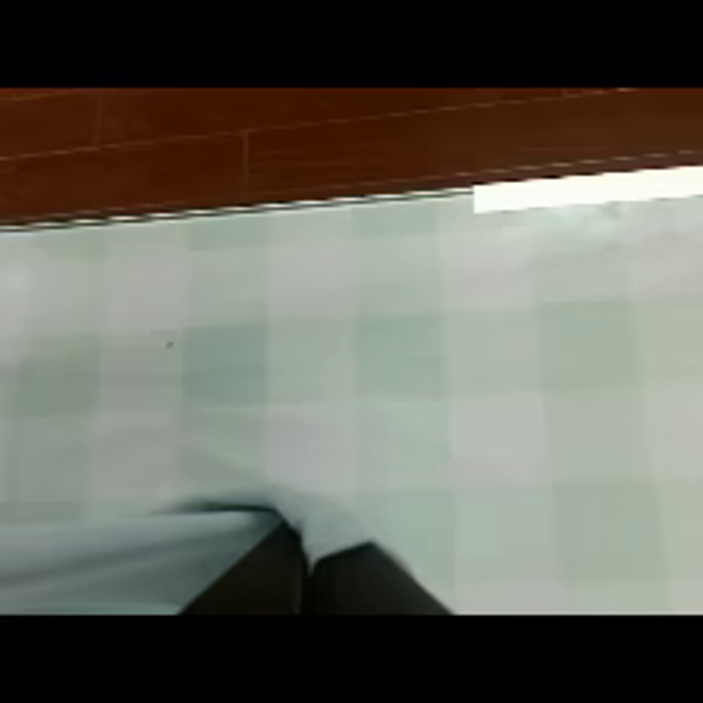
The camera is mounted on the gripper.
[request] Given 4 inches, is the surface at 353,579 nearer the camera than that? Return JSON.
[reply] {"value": false}
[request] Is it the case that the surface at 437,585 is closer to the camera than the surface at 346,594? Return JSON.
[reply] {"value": false}
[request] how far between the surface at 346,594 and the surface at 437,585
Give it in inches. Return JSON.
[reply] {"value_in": 6.1}
